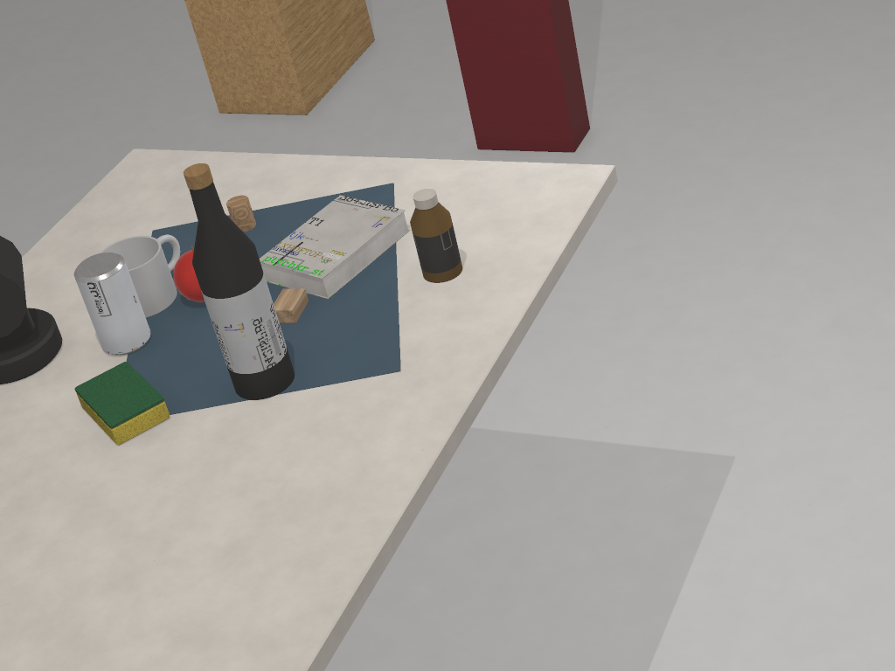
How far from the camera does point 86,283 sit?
208.7 cm

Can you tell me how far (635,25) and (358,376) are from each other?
2.86 meters

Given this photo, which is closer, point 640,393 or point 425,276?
point 425,276

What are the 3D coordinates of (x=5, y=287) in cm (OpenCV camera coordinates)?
(-55.6, -6.0, 208.9)

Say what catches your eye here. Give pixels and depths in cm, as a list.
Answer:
- can [112, 303]: 210.4 cm
- block [290, 304]: 213.4 cm

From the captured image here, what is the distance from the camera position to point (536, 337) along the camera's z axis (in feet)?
11.50

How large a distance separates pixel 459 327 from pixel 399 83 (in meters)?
2.69

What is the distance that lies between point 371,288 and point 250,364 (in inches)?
9.81

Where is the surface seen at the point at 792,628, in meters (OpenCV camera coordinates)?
(0.560, 0.476, 2.695)

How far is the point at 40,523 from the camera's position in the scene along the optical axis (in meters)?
1.90

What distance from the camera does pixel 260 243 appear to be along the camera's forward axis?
2.32m

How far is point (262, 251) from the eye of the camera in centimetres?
230.0

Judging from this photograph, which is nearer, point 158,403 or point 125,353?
point 158,403

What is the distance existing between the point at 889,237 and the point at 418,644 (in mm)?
1432

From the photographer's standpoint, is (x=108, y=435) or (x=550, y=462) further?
(x=550, y=462)

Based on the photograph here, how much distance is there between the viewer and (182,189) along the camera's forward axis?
2.50 metres

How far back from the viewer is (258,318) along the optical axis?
6.402 ft

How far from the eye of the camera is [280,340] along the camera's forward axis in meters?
2.00
